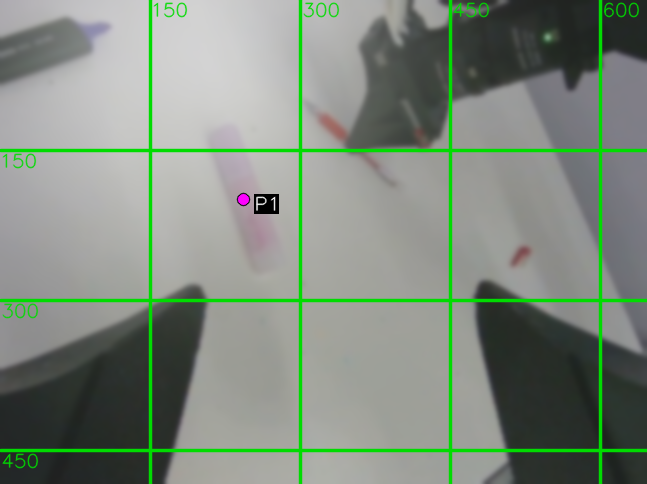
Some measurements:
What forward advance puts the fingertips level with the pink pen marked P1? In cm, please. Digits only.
16.0
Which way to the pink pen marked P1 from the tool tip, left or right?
left
